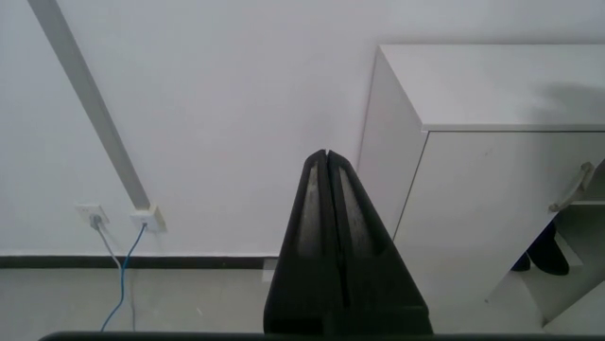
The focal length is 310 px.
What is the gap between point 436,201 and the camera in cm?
46.8

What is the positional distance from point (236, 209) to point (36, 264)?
829mm

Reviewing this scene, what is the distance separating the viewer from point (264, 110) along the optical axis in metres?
0.713

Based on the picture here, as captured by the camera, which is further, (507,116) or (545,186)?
(545,186)

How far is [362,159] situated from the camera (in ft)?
2.496

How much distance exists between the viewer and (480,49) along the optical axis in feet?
1.901

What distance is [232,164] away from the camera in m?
0.818

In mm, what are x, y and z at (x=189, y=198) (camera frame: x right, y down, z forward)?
(-326, 69, 903)

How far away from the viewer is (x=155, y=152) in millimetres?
790

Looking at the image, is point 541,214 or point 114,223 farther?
point 114,223

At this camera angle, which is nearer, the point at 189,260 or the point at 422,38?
the point at 422,38

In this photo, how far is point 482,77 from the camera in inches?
19.09

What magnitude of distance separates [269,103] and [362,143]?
9.54 inches

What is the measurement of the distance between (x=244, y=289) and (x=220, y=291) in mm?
82

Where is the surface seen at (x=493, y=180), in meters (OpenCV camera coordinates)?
(0.275, 0.008, 0.444)

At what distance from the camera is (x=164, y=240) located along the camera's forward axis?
103.7cm

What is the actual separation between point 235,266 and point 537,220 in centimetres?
91.7

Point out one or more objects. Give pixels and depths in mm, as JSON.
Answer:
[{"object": "cabinet", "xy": [492, 85], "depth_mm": 461}, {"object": "metal handle", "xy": [579, 188], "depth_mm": 455}]
